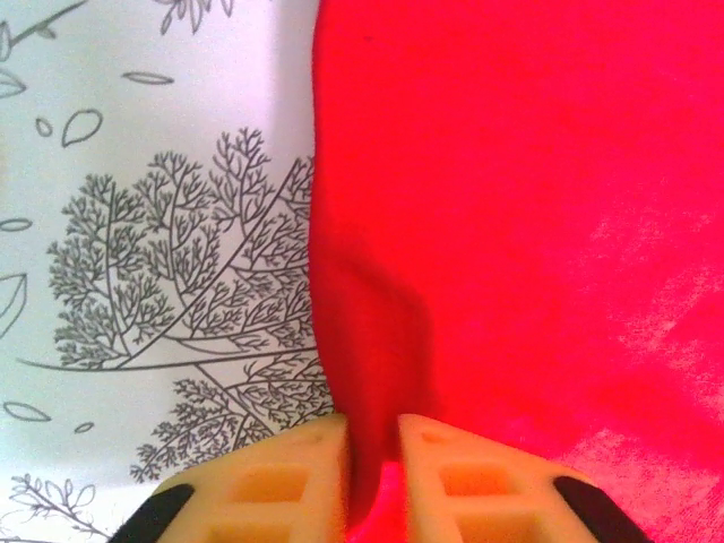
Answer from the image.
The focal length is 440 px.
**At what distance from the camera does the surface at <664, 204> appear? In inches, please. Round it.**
3 inches.

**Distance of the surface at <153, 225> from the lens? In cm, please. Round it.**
8 centimetres.

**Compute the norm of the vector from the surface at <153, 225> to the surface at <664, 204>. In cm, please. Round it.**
10 centimetres.

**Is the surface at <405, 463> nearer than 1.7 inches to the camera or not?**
Nope.

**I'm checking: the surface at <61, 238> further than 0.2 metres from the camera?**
Nope.

